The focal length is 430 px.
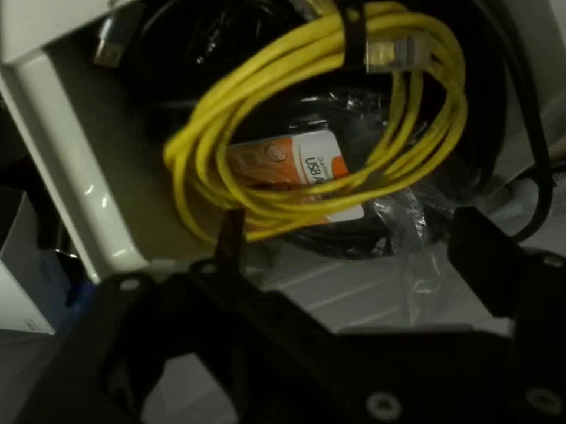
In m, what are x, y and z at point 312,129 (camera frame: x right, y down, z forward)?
(0.015, -0.042, 0.221)

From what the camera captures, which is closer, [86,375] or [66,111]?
[86,375]

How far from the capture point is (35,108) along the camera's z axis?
0.17 meters

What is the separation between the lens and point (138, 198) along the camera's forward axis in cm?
18.5

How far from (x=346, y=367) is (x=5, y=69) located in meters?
0.17

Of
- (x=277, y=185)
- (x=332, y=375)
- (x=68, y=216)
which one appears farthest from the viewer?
(x=277, y=185)

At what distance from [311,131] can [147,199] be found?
8.7 cm

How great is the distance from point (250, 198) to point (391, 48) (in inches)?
3.74

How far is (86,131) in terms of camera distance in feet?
0.55

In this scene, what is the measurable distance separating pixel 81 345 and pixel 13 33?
0.13m

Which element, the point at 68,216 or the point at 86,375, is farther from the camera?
the point at 68,216

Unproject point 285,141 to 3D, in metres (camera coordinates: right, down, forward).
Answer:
(0.001, -0.036, 0.220)

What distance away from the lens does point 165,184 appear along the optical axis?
0.702 feet

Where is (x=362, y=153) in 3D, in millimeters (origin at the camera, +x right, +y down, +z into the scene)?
(42, -31, 225)

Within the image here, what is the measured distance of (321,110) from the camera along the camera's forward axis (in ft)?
0.72

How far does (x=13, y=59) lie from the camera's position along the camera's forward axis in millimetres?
163

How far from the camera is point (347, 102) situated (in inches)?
8.50

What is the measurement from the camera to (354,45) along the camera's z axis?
15.8cm

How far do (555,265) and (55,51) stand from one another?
0.19 metres

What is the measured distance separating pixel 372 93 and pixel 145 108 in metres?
0.11

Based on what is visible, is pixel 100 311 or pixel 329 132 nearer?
pixel 100 311

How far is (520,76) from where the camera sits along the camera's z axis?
226 millimetres

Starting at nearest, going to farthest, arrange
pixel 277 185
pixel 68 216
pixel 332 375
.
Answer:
pixel 332 375, pixel 68 216, pixel 277 185
